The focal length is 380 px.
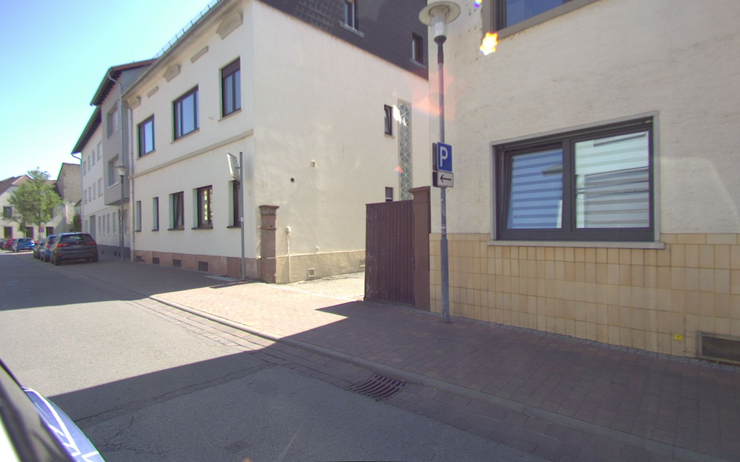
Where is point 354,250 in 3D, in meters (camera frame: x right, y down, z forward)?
(-0.34, 0.75, 13.92)

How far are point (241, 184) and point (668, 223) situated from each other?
9528 millimetres

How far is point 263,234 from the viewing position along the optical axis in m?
11.1

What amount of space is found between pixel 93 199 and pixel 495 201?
37622mm

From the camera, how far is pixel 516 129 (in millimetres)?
5983

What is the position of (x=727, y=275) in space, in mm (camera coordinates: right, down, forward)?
(3763, 458, 3983)

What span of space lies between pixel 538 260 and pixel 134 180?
1989cm

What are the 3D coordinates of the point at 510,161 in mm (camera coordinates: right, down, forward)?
(2272, -1026, 5964)

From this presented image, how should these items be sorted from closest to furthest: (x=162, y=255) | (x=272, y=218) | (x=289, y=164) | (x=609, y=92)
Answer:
(x=609, y=92)
(x=272, y=218)
(x=289, y=164)
(x=162, y=255)

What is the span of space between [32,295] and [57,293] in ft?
1.16

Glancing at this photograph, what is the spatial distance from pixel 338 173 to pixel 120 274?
7142 mm

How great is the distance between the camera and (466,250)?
627cm

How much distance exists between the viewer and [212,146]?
12966 millimetres

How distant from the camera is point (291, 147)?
39.4 feet

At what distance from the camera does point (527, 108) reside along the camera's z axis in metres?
5.41

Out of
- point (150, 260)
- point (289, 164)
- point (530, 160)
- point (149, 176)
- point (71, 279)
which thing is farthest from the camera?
point (149, 176)

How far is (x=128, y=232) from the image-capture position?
893 inches

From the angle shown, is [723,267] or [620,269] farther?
[620,269]

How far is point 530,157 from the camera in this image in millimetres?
5841

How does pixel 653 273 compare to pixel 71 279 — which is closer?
pixel 653 273

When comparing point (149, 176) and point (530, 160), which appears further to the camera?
point (149, 176)

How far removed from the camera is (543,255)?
17.6ft

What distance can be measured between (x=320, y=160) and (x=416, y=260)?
6883 millimetres
